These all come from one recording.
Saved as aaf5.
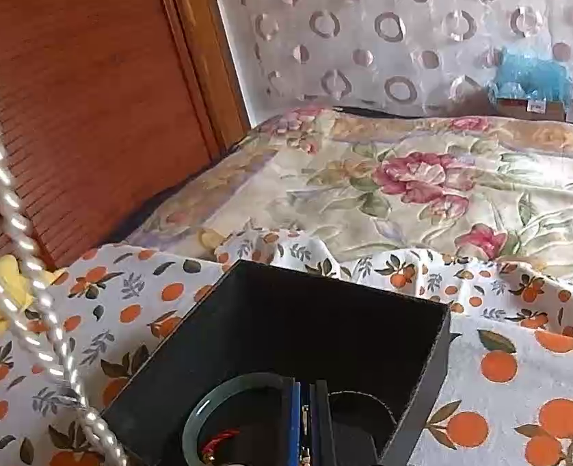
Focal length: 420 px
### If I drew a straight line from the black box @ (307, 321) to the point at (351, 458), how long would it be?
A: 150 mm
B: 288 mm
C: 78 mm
A

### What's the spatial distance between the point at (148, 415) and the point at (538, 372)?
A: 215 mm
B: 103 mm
A

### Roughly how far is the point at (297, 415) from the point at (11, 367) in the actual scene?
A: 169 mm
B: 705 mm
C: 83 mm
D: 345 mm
D

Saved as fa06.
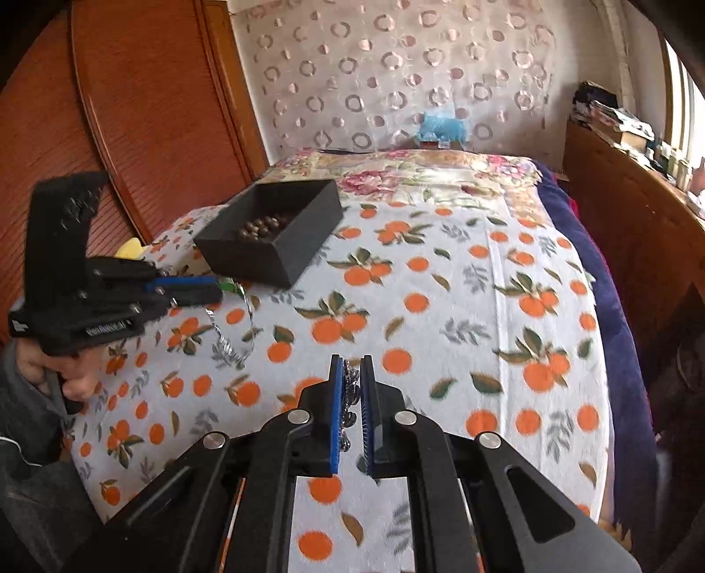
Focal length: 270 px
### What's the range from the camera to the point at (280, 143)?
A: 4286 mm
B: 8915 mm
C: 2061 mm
C

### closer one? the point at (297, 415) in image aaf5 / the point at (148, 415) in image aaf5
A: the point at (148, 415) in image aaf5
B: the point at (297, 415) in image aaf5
B

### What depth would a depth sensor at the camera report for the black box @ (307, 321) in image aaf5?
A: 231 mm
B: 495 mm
A

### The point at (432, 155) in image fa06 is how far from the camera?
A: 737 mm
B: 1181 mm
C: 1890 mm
B

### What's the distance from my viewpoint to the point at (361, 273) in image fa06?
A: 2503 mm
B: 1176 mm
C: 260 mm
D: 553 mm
C

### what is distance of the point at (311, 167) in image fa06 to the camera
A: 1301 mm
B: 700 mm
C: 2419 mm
A

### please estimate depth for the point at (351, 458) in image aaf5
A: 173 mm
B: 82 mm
B

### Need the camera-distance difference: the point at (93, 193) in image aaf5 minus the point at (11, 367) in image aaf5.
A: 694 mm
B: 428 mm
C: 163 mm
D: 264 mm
A

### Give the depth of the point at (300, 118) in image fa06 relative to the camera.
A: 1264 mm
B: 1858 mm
B

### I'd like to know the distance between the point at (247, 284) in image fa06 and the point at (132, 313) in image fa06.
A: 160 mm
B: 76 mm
A

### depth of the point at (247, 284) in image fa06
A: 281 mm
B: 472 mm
A

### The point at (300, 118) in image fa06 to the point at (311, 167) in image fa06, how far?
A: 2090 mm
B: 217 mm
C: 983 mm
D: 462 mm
C

